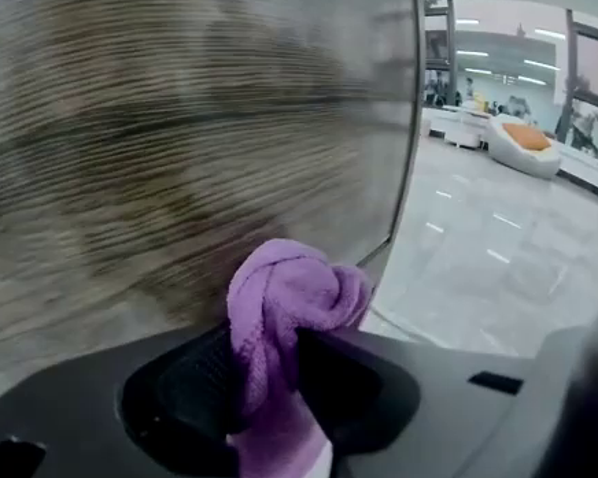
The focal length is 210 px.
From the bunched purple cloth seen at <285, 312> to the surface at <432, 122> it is 354.1 centimetres.
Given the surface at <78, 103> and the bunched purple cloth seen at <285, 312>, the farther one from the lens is the bunched purple cloth seen at <285, 312>.
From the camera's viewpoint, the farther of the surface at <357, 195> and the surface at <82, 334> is the surface at <357, 195>.
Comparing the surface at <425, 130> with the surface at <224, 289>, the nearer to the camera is the surface at <224, 289>.
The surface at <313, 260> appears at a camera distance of 10.2 centimetres.
